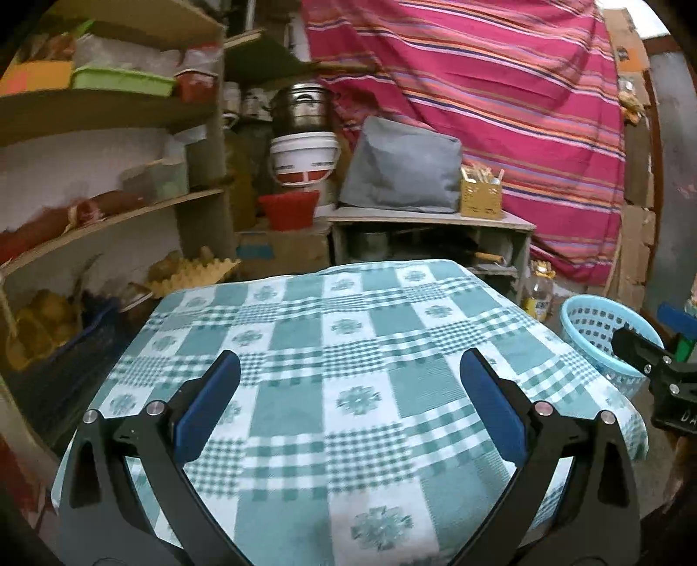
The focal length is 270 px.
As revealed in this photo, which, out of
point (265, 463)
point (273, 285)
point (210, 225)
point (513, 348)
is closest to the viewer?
point (265, 463)

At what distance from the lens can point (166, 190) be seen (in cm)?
62.5

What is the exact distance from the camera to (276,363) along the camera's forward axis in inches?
13.55

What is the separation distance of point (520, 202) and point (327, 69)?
3.840 ft

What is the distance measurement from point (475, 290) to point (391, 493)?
0.425 metres

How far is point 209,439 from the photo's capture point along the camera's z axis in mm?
219

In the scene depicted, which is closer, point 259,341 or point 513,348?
point 513,348

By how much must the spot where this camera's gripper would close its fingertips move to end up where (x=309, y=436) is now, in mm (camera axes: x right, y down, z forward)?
(-39, 124, 104)

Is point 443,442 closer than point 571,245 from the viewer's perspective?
Yes

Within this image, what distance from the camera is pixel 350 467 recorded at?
20.0cm

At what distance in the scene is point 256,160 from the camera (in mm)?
1120

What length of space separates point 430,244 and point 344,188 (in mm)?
442

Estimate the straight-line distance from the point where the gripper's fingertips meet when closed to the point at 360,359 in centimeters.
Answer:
23.0

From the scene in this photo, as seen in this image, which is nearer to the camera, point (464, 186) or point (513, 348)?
point (513, 348)

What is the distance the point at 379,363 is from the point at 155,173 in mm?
741

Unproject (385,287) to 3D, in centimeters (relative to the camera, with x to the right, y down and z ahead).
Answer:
(7.6, 2.0, 54.8)

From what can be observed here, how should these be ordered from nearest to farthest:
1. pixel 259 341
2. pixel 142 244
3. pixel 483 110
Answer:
pixel 259 341, pixel 142 244, pixel 483 110

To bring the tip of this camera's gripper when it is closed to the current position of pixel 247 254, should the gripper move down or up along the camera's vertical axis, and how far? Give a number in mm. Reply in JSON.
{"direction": "up", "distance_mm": 118}

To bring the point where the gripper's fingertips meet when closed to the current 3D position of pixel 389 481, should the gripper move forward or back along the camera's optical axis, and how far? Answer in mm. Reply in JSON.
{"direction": "forward", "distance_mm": 52}

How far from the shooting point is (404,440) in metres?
0.224

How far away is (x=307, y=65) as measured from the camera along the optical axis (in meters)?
1.011

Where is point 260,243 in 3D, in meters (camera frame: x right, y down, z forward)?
(-0.309, -0.121, 0.905)

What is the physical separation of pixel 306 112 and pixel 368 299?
0.874 metres

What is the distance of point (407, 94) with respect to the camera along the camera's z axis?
104.0 centimetres

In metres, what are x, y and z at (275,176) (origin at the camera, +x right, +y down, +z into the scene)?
(-0.320, -0.444, 1.091)

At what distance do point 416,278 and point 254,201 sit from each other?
820mm

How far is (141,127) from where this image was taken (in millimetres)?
596
